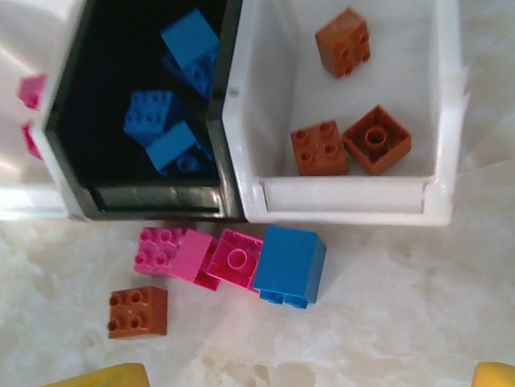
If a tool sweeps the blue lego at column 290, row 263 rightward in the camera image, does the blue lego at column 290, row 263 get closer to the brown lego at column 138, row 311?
no
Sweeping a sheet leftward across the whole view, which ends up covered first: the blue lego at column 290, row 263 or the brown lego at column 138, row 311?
the blue lego
